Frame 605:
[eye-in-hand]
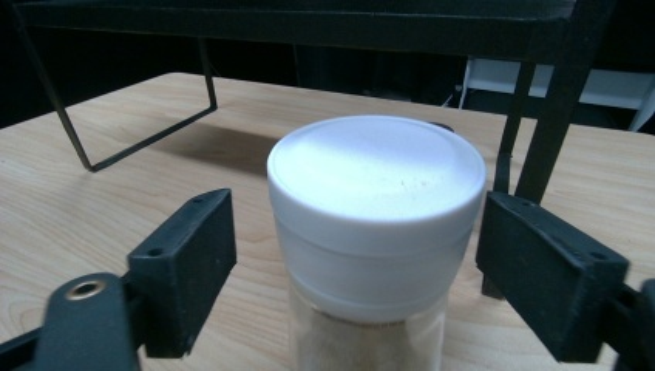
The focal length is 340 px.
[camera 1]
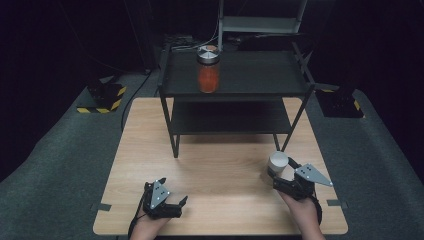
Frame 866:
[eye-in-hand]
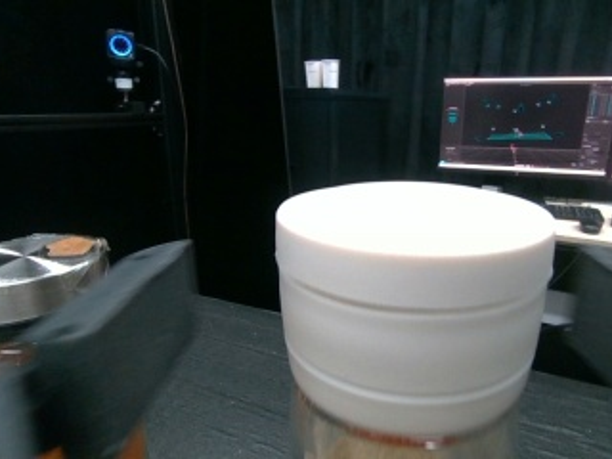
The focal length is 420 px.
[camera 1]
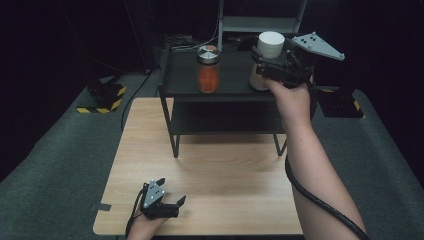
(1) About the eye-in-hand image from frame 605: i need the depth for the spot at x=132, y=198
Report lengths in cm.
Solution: I'd estimate 24.9 cm.
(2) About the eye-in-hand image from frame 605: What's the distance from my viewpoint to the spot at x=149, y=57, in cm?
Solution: Its depth is about 113.7 cm.
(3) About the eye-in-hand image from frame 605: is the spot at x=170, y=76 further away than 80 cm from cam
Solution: no
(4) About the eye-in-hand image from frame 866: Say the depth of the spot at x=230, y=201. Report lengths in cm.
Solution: 131.0 cm.
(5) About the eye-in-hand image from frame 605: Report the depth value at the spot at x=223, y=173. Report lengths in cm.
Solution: 27.7 cm, roughly.
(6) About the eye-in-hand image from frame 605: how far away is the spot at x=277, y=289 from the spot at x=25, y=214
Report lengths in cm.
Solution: About 19.7 cm.
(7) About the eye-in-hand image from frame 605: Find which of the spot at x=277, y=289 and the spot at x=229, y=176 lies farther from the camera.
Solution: The spot at x=229, y=176, it's more distant.
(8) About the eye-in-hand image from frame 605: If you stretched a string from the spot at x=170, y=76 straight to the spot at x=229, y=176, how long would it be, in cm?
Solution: Approximately 34.6 cm.
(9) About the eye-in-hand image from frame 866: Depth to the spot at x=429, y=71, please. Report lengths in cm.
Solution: Roughly 172.7 cm.
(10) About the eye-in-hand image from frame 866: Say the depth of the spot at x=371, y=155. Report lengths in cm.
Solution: 171.0 cm.
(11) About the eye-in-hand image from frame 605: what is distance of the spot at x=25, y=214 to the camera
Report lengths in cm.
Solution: The spot at x=25, y=214 sits about 23.4 cm away.
